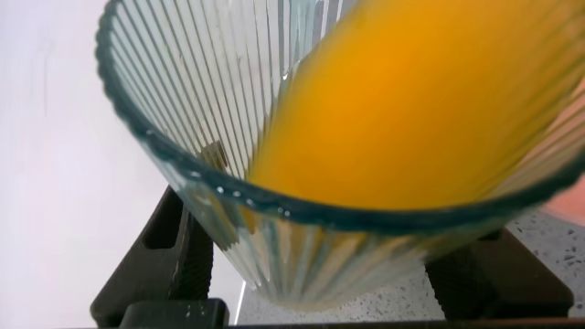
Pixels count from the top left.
- am i right that pixel (251,310) is further from camera than pixel (501,270)
Answer in JSON.
- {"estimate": true}
- Which sits in front relative to the camera, pixel (538,301) or pixel (75,172)? Answer in JSON.
- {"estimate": "pixel (538,301)"}
- Camera distance of pixel (71,28) (m)? Answer in JSON.
- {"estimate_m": 0.276}
- is the camera less than 0.68 m away from pixel (263,315)
Answer in JSON.
- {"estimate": true}
- For this image, determine the depth of pixel (76,37). Use m. Answer in JSON.
- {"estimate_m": 0.279}
- Kindly provide the distance between pixel (251,310) and pixel (501,270). Use m. Answer in JSON.
- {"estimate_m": 0.408}
